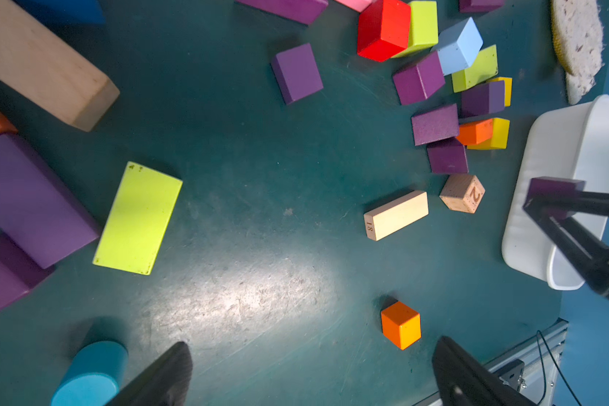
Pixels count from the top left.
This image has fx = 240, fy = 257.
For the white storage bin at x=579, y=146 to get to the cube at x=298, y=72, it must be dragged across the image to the left.
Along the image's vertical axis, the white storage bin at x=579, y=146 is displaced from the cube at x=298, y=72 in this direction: down.
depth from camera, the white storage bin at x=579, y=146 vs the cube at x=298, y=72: farther
